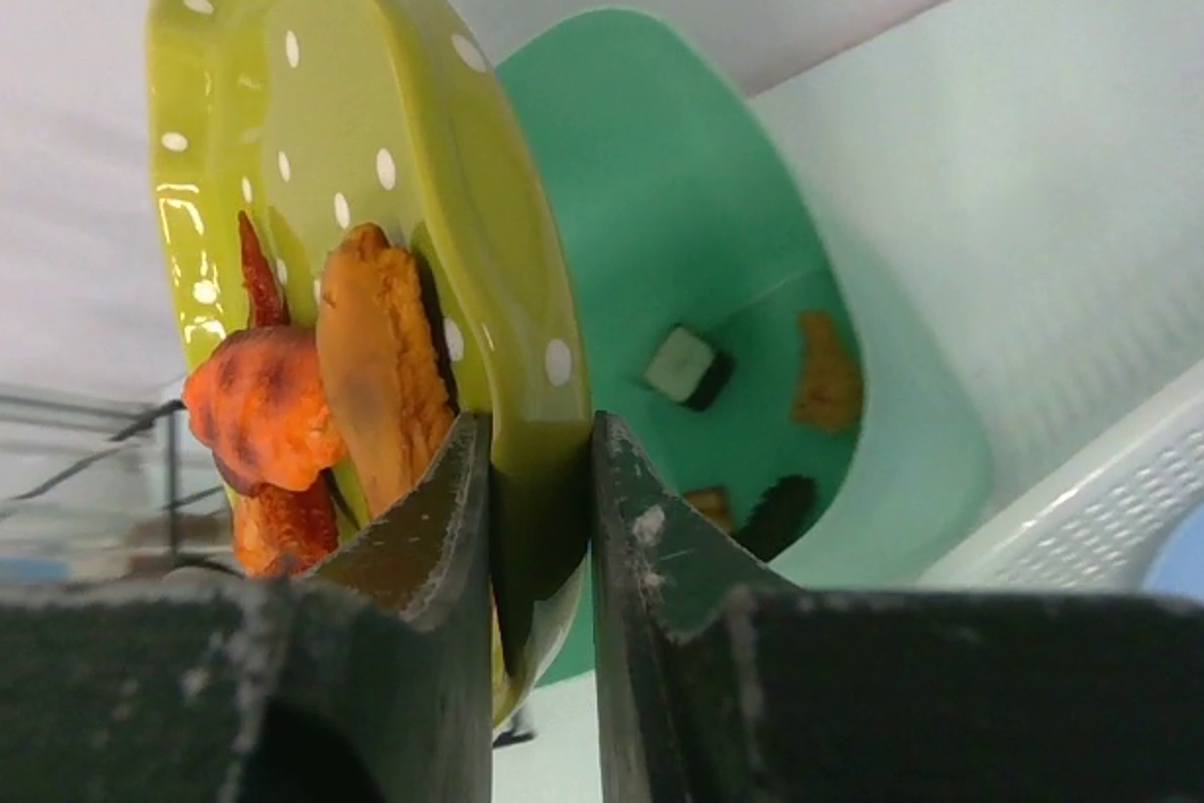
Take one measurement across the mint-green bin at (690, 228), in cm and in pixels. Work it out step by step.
Physical size ~ 26.6 cm
Edges: (506, 61), (931, 560)
Size in the image = sqrt((931 - 506)**2 + (560 - 61)**2) = 655 px
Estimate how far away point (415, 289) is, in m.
0.144
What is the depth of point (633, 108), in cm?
33.6
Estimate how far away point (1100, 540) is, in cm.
34.7
